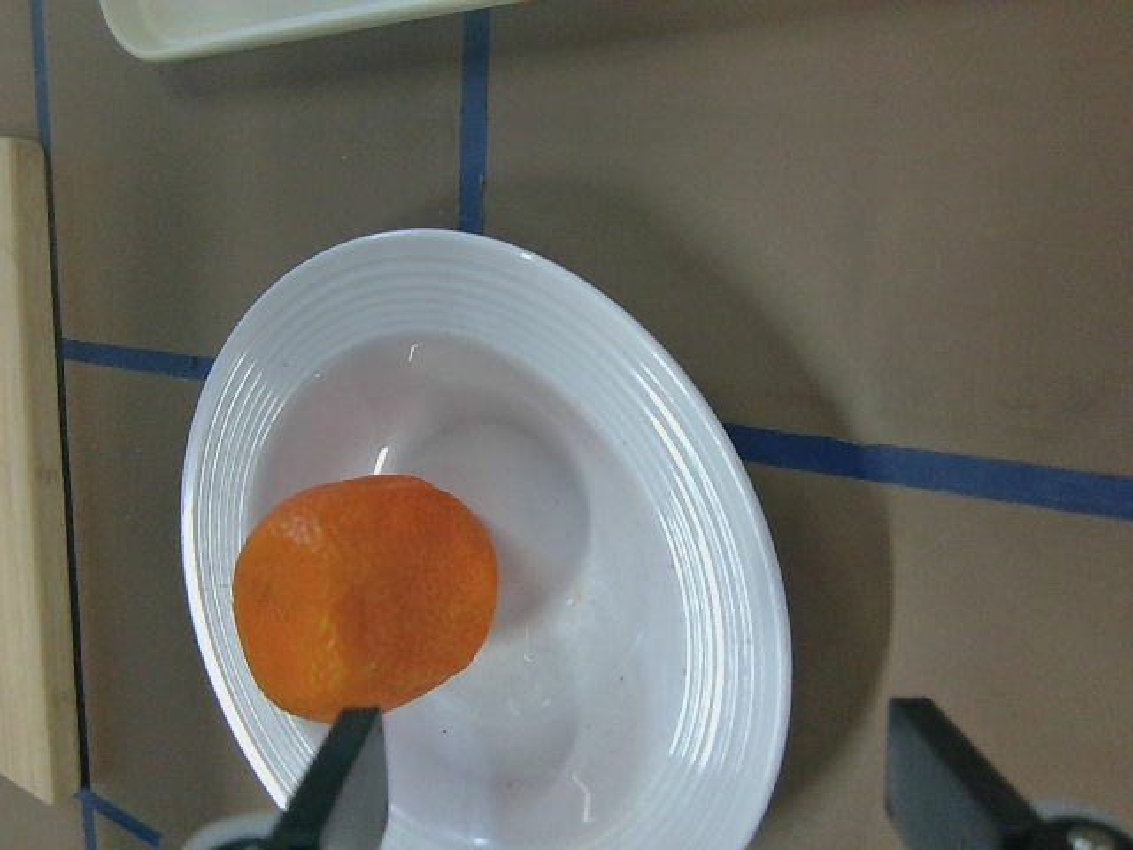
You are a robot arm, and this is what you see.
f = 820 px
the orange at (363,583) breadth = 7.7 centimetres
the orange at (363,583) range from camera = 21.9 centimetres
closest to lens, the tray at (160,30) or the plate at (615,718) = the plate
